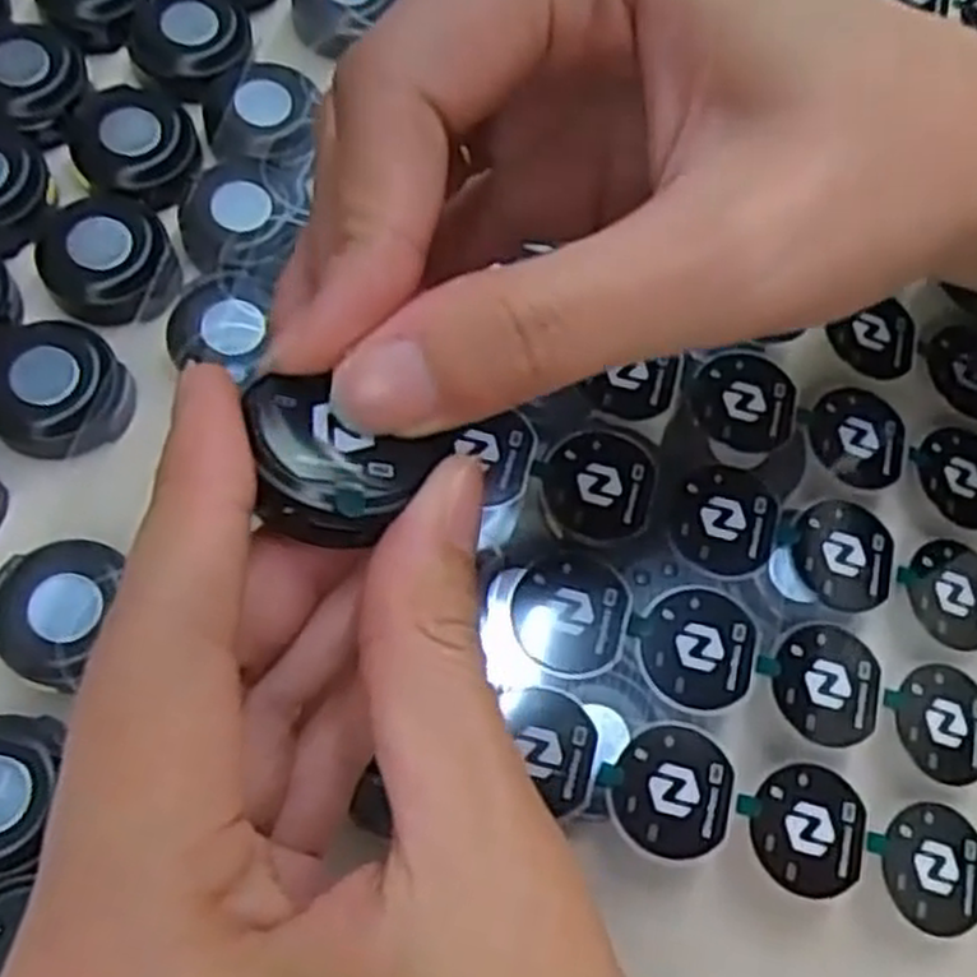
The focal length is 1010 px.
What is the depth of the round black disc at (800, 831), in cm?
19.7
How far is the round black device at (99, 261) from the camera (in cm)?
23.5
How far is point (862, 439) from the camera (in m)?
0.229
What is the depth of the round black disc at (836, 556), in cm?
21.8
